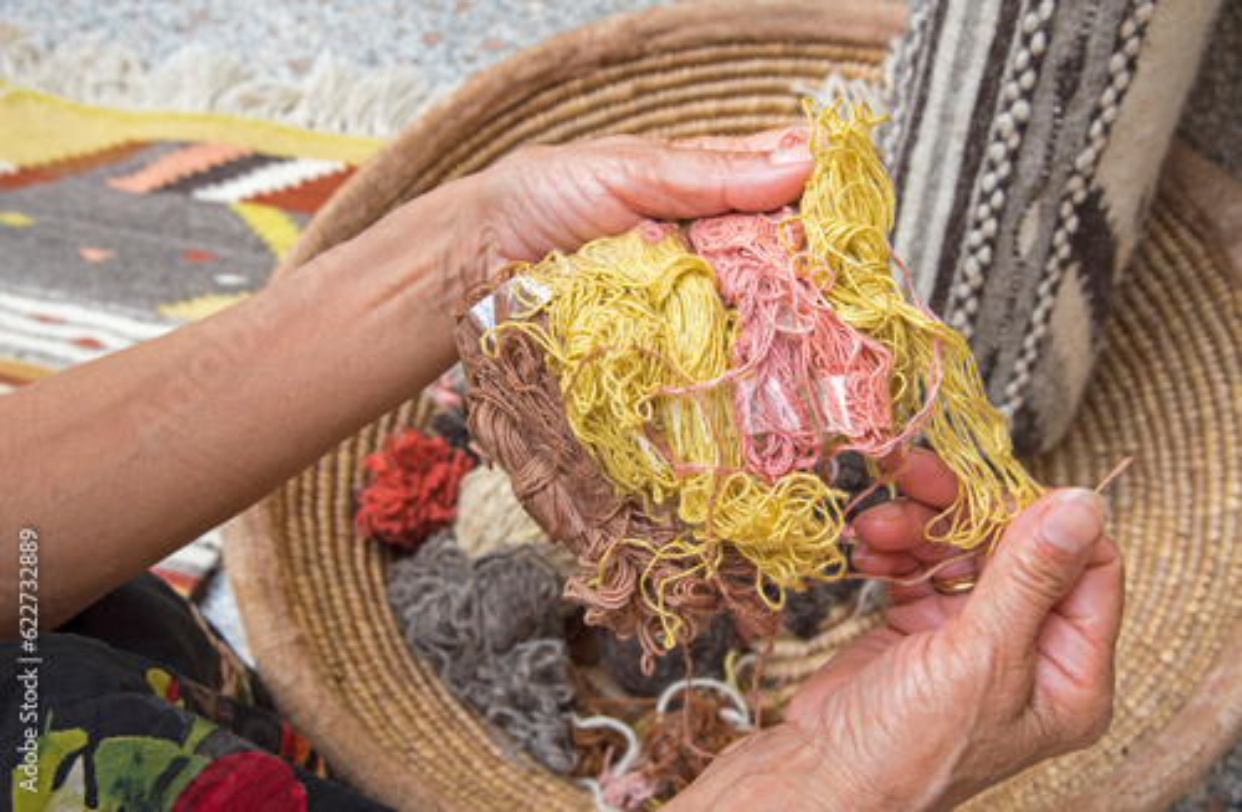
Of the gray wool yarn at [493, 639] and the brown yarn at [587, 497], the lower depth value goes to the brown yarn.
The span of the pink yarn at [793, 353] from edge to edge is 0.043 m.
The span of the brown yarn at [587, 497] along its longest direction is 0.140 m.
In reality, the gray wool yarn at [493, 639] is 0.070 m wide.
The straight-line distance between the pink yarn at [793, 353] and the brown yarn at [587, 497] is 0.092 m.
The pink yarn at [793, 353] is at a depth of 0.523 m.
